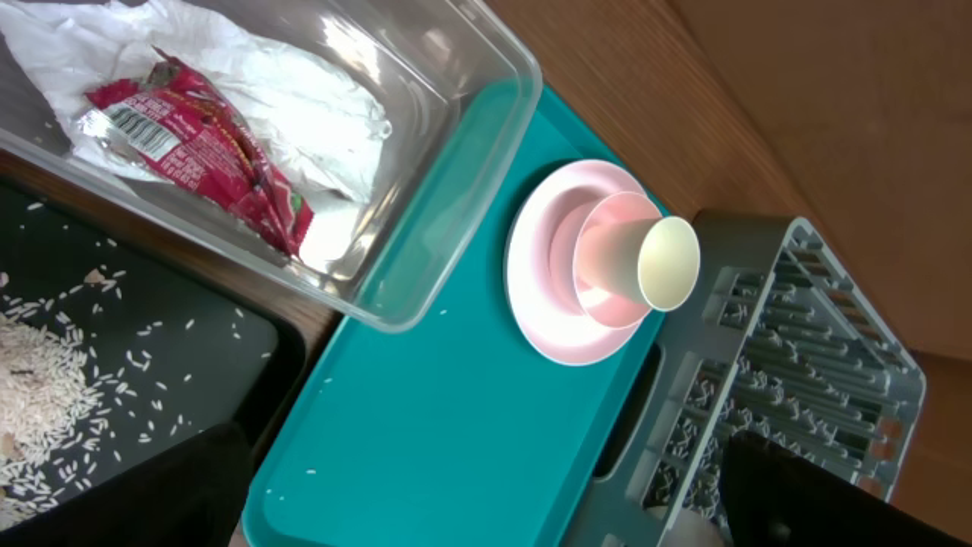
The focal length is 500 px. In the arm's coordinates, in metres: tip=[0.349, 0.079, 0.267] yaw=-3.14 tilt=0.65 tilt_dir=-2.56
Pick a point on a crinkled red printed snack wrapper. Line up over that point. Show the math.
Crinkled red printed snack wrapper: pixel (173, 120)
Spot straight below the gripper: (264, 281)
Error right in the image ≈ -0.047 m
Error up in the image ≈ 0.090 m
Image right, in the arm's axes = (cos(yaw), sin(yaw)) = (cos(-3.14), sin(-3.14)) = (-1.000, -0.002)
Image up, in the arm's axes = (-sin(yaw), cos(yaw)) = (0.002, -1.000)
Move = error right * image right + error up * image up = -0.047 * (-1.000, -0.002) + 0.090 * (0.002, -1.000) = (0.047, -0.090) m
Target = tip + move = (0.349, 0.079) + (0.047, -0.090) = (0.396, -0.011) m
Length of the move = sqrt(0.047^2 + (-0.090)^2) = 0.102 m
Lined up before moving (within 0.02 m)? 0.102 >= 0.02, so no
